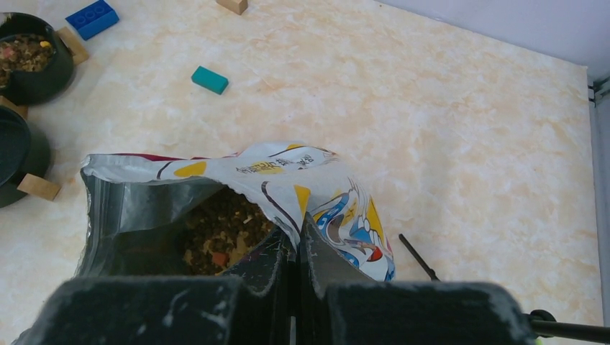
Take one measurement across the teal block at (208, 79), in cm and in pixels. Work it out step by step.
Physical size ≈ 5.3 cm
Edge pixels: (194, 72), (225, 88)
Apparent size = √((225 − 194)² + (88 − 72)²) = 35 px
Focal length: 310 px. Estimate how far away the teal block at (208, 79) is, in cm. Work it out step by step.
Depth = focal length × physical size ÷ apparent size = 310 × 5.3 ÷ 35 = 46.9 cm
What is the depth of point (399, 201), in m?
0.449
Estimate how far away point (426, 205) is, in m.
0.451
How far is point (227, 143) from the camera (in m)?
0.451
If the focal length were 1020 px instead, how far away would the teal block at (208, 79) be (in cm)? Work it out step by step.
Depth = focal length × physical size ÷ apparent size = 1020 × 5.3 ÷ 35 = 154.5 cm
